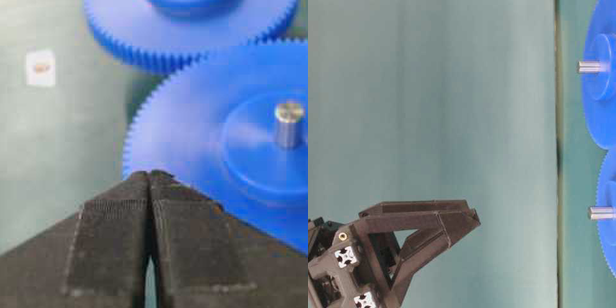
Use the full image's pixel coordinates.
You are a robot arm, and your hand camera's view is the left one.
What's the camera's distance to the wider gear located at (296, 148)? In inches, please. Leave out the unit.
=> 14
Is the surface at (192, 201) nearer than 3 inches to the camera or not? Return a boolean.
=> false
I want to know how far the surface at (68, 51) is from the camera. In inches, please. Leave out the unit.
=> 19
